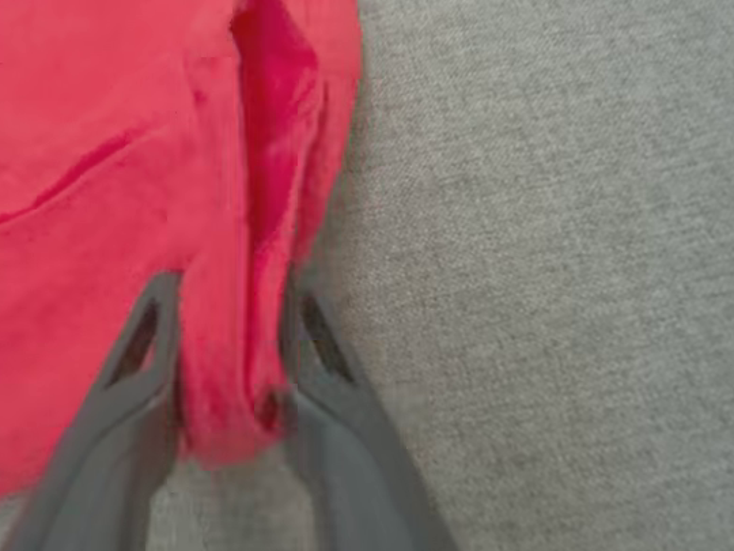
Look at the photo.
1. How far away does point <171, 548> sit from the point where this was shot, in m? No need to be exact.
0.12
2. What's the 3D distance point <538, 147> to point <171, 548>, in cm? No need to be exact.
11
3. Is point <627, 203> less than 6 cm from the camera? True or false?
false
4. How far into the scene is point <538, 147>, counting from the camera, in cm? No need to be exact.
14
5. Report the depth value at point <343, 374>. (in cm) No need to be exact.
9
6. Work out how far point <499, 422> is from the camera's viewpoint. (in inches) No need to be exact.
5
